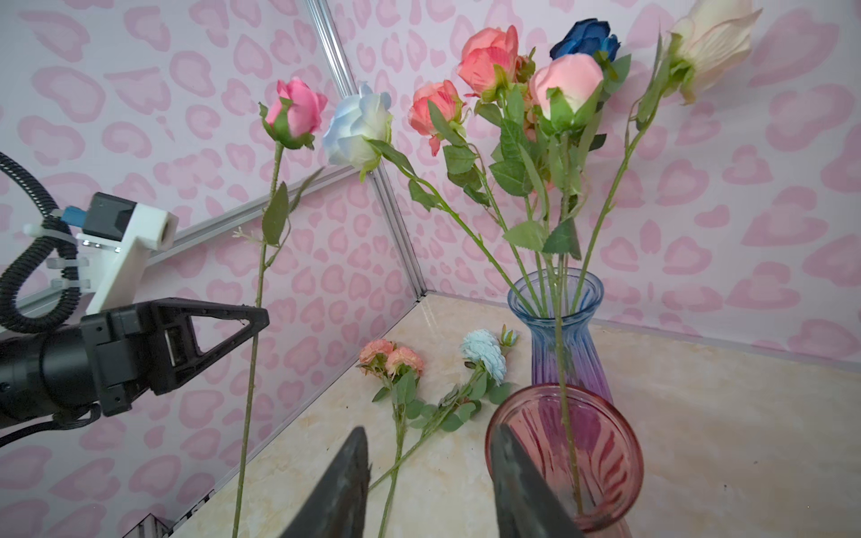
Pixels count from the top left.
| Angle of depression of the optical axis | 24° |
